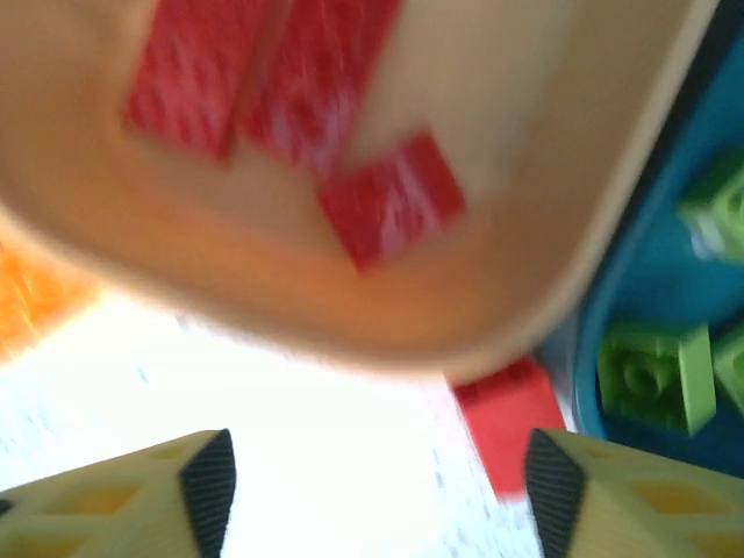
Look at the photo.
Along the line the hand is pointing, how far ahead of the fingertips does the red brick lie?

Looks like 57 mm.

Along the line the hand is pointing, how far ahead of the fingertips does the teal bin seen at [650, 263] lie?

Looks like 96 mm.

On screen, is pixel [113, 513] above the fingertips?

No.

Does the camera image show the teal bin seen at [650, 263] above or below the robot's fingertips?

In the camera image, the teal bin seen at [650, 263] is above the robot's fingertips.

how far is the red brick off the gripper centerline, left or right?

Probably 48 mm right.

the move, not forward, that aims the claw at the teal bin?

The offset is 107 mm right and 1 mm up.

